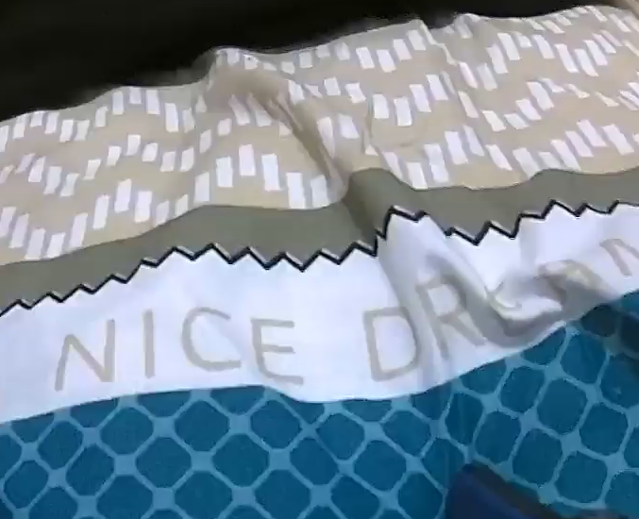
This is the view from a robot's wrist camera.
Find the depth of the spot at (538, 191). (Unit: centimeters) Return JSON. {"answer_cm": 17.9}
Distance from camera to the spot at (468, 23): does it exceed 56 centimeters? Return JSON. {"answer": false}
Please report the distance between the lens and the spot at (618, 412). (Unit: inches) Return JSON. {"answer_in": 5.1}
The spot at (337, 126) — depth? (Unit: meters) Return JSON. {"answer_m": 0.201}
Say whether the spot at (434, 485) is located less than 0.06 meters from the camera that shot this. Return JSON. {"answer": false}
